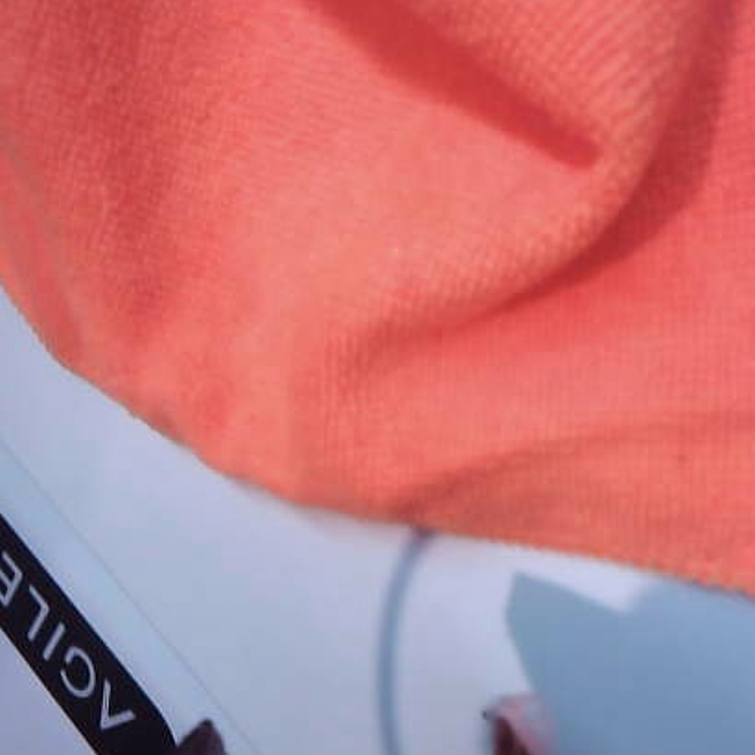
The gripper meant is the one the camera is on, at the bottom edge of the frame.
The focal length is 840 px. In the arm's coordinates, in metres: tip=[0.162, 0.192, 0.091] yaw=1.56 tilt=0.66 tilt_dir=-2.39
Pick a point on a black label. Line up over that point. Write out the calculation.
Black label: pixel (32, 597)
Where the gripper would land: (556, 591)
Gap right in the image ~ -0.146 m
Gap up in the image ~ -0.026 m
Image right, in the arm's axes = (cos(yaw), sin(yaw)) = (cos(1.56), sin(1.56)) = (0.011, 1.000)
Image up, in the arm's axes = (-sin(yaw), cos(yaw)) = (-1.000, 0.011)
Move = gap right * image right + gap up * image up = -0.146 * (0.011, 1.000) + (-0.026) * (-1.000, 0.011) = (0.024, -0.146) m
Goal = tip + move = (0.162, 0.192) + (0.024, -0.146) = (0.186, 0.046) m
Length of the move = sqrt(0.024**2 + (-0.146)**2) = 0.148 m
Already lined up (within 0.02 m)? 0.148 >= 0.02, so no
